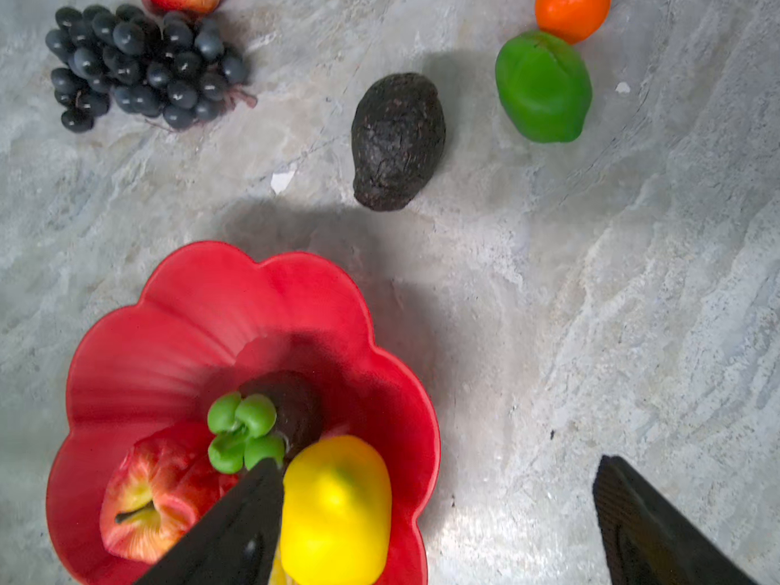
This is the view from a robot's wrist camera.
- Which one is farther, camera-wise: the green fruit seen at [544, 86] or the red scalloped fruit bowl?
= red scalloped fruit bowl
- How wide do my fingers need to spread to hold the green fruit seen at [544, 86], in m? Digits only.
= 0.051
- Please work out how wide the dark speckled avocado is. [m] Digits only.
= 0.055
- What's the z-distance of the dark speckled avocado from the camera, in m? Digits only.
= 0.217
